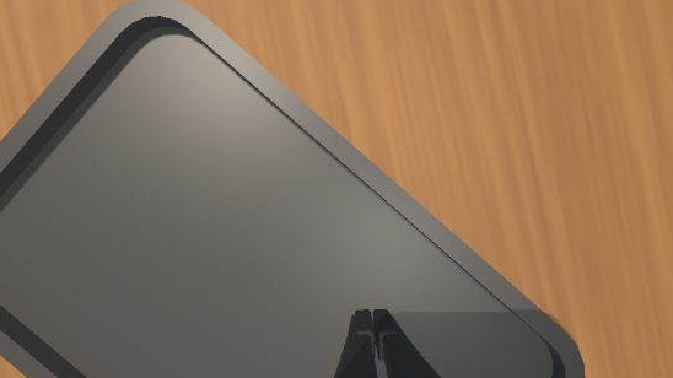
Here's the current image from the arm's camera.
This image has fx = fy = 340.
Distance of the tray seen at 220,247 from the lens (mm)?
139
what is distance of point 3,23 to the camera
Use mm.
144
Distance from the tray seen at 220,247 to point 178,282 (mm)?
22
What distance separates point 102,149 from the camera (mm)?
140
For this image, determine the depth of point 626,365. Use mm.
138
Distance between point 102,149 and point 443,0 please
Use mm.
150
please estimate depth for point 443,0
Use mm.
141
